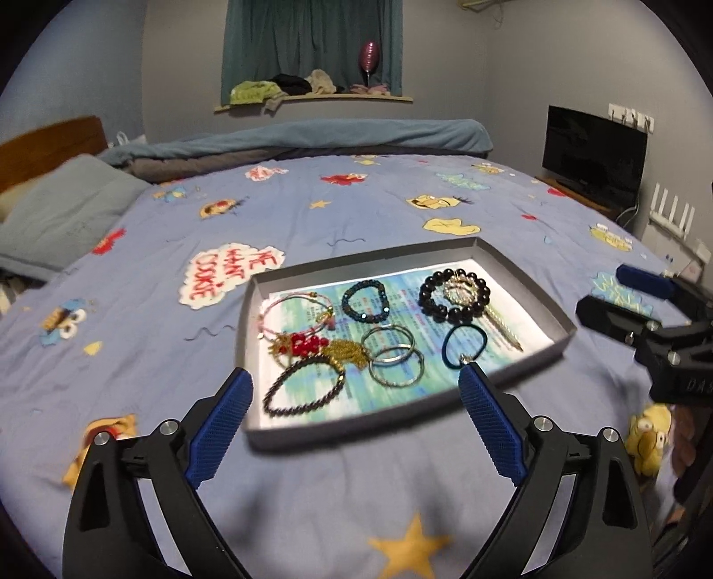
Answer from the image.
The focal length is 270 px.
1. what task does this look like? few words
Picking or sorting bracelets in a tray
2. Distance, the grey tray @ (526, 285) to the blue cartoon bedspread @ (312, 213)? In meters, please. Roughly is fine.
0.40 meters
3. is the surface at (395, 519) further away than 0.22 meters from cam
No
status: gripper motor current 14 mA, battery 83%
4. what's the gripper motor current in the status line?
The gripper motor current is 14 mA.
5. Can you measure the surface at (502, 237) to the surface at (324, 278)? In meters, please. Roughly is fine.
0.31 meters
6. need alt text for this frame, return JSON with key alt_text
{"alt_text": "Wide-angle view past gripper jaws of a grey tray of bracelets on a bed with a blue cartoon-print cover"}
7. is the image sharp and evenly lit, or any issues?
Indoor light is fairly even and usable, but the image is a bit soft, with dark corners from the wide lens.
